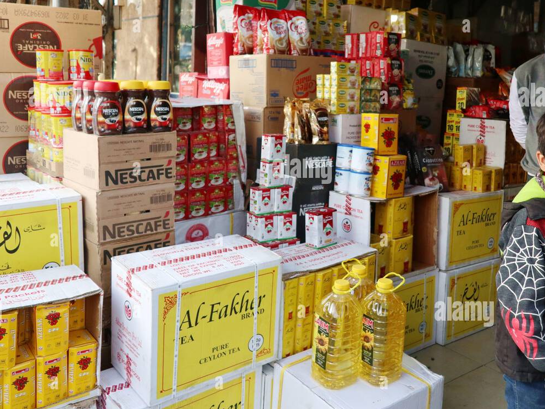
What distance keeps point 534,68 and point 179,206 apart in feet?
7.22

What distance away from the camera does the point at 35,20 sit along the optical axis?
3.51 meters

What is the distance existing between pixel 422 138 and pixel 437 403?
6.80 ft

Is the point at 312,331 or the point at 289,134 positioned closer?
the point at 312,331

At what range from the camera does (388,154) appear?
11.8ft

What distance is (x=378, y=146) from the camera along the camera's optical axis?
3553 millimetres

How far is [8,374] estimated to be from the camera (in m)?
2.18

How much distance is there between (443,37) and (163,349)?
4.28m

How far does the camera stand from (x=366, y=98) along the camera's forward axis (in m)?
3.91

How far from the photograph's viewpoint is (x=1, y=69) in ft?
11.2

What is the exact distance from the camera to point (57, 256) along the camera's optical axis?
2726mm

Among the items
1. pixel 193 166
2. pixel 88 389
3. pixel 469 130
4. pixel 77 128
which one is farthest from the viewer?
pixel 469 130

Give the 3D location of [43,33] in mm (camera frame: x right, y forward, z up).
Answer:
(-1414, 3546, 1060)

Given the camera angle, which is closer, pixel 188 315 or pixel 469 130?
pixel 188 315

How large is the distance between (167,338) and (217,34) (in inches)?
108

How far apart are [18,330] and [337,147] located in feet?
6.99

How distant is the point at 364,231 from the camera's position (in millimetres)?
3439

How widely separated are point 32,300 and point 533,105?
2749 mm

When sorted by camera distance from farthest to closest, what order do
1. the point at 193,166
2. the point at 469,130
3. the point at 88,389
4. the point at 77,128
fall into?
the point at 469,130
the point at 193,166
the point at 77,128
the point at 88,389

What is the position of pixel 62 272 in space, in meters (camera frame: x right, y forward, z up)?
(-0.94, 2.58, -0.30)

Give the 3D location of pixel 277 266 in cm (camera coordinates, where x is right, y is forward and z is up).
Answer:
(3, 264, -29)

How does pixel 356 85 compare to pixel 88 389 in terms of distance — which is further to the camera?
pixel 356 85

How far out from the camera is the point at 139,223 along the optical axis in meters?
2.84
